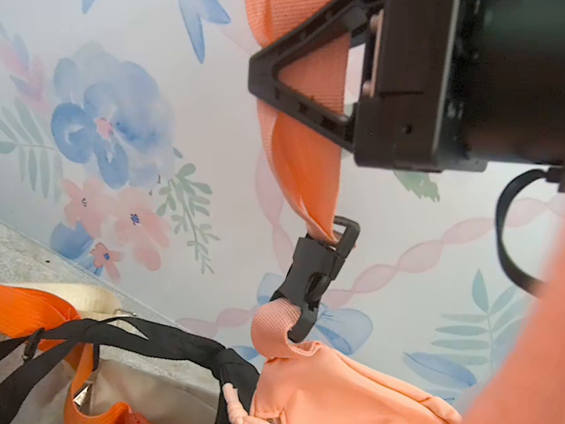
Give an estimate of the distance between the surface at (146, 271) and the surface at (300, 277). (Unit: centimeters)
Estimated: 40.6 centimeters.
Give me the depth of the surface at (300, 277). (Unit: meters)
I'd estimate 0.228 meters.
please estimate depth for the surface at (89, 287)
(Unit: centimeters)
47.1 centimeters, roughly.
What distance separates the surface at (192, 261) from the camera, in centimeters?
Roughly 56.5 centimeters.
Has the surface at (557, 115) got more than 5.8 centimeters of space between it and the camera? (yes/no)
Yes.
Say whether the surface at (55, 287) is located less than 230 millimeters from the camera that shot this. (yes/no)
No.
